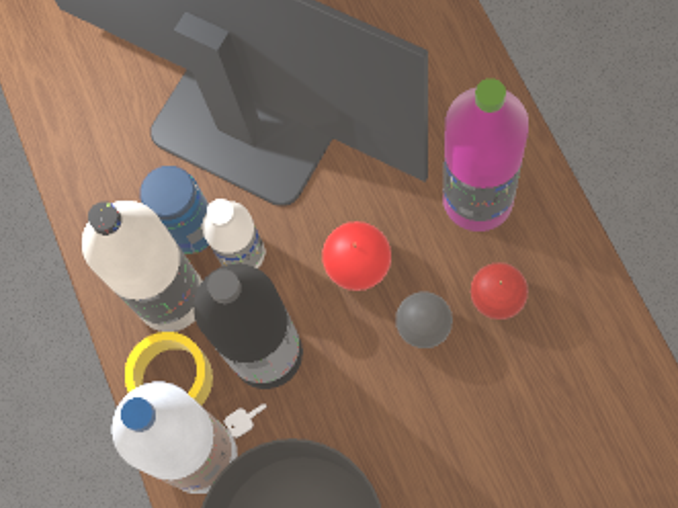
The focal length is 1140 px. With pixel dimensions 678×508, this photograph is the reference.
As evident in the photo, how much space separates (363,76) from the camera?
1.13 metres

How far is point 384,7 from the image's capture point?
151.1cm

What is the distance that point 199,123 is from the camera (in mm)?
1469

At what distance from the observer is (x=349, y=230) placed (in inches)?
53.00

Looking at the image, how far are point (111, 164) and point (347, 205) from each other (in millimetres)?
314

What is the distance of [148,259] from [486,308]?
0.41m

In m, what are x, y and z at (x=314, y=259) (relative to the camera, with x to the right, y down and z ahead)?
(-0.031, 0.006, 1.414)

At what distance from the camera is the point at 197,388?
1328 mm

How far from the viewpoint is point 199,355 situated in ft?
4.39

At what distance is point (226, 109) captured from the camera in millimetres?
1368

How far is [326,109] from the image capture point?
4.174 ft

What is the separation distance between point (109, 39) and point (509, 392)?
706 millimetres

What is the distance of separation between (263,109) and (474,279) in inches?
14.14

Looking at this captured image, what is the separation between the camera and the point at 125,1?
1282mm

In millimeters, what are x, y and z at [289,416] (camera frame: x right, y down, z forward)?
(-58, 193, 1359)

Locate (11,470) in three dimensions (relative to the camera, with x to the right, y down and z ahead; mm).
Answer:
(-600, 395, 2097)
